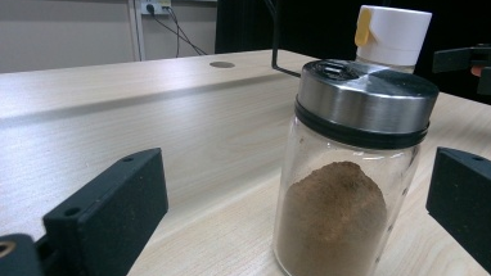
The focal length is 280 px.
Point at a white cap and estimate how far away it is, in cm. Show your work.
Location: (392, 28)
Opposite edges: (356, 31), (423, 40)
Apparent size = sqrt((423 - 356)^2 + (40 - 31)^2) = 68 px
Real size ≈ 6.9 cm
Distance from the camera = focal length * real size / apparent size = 280 * 6.9 / 68 = 28.4 cm
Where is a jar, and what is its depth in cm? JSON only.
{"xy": [357, 129], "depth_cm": 10.9}
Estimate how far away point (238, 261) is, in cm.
16.4
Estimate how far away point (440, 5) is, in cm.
87.8
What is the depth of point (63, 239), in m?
0.056
